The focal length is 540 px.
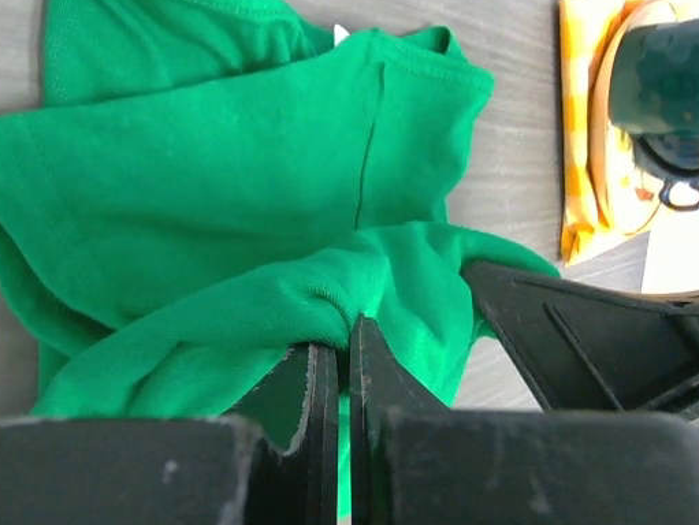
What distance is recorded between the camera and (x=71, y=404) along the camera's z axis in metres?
0.152

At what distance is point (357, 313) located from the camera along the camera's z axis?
0.138 metres

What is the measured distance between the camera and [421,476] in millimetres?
32

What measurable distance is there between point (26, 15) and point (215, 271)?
0.332ft

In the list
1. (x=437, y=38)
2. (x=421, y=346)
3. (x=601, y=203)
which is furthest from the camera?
(x=601, y=203)

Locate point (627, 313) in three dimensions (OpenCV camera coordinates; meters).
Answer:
(0.104, 0.019, 0.200)

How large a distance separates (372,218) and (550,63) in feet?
0.720

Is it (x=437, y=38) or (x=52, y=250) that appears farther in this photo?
(x=437, y=38)

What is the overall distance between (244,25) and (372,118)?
0.081 m

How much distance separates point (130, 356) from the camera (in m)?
0.151

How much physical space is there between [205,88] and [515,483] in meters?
0.187

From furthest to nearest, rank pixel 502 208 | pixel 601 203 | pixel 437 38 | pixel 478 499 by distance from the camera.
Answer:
pixel 601 203 > pixel 502 208 > pixel 437 38 > pixel 478 499

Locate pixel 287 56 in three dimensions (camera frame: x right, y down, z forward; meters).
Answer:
(-0.024, -0.081, 0.211)

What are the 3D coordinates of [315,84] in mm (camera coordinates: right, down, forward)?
(-14, -74, 222)

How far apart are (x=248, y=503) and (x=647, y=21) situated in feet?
1.583

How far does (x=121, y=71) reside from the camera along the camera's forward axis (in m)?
0.177

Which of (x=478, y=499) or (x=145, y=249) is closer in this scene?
(x=478, y=499)

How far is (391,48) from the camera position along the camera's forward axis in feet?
0.828

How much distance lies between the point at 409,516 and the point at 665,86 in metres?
0.438

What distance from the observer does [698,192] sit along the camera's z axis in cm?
46.7

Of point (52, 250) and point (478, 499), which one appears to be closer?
point (478, 499)

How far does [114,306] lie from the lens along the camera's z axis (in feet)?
0.592

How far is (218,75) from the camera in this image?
198 millimetres
